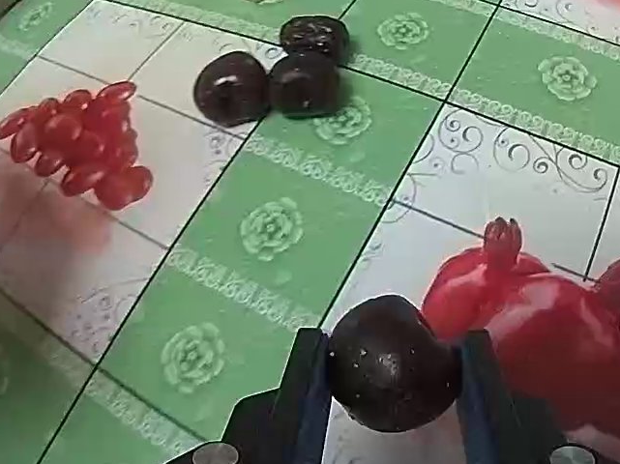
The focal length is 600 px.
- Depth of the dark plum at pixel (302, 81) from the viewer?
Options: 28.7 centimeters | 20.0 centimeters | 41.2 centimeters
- 20.0 centimeters
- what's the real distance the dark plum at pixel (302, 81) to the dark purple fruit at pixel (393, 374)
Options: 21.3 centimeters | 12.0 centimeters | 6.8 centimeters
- 12.0 centimeters
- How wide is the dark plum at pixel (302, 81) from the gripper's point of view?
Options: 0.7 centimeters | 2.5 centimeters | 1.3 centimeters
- 2.5 centimeters
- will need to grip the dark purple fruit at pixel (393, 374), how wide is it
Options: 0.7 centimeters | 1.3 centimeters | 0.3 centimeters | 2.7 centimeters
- 2.7 centimeters
